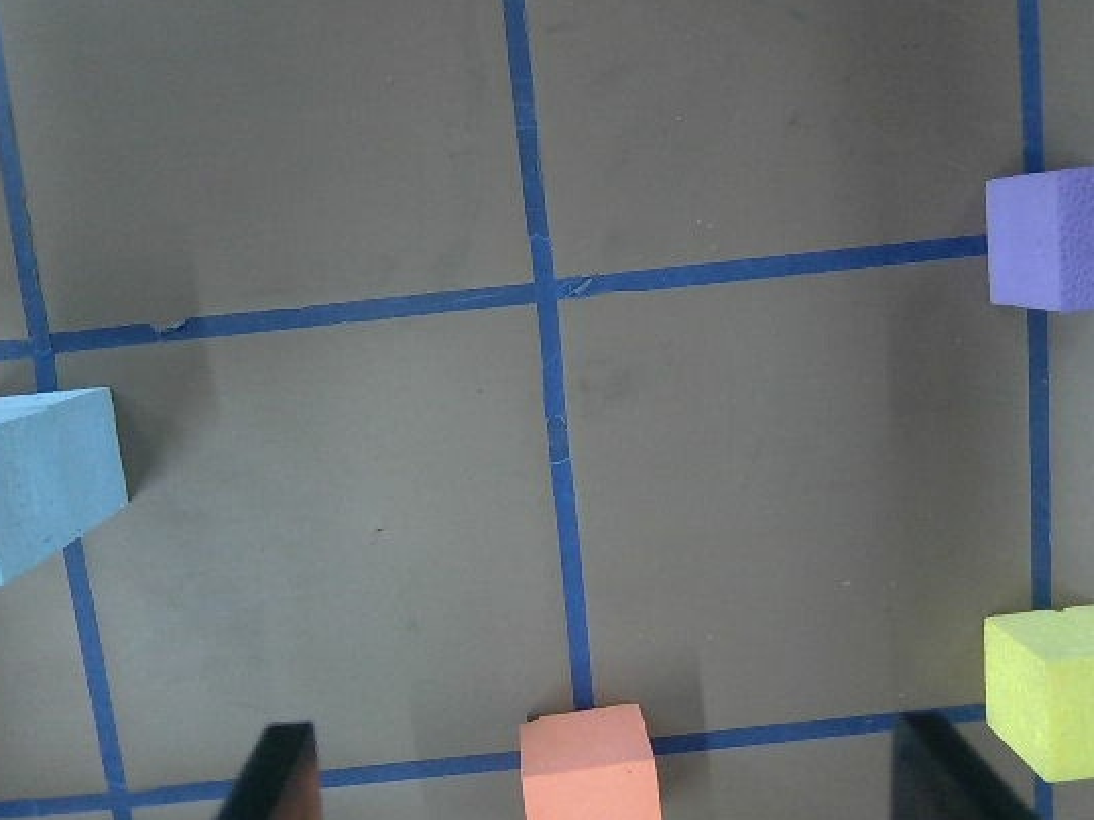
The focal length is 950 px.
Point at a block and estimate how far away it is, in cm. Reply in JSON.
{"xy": [590, 784], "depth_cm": 43.3}
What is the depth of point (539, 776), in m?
0.434
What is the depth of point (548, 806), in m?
0.434
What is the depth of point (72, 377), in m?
0.460
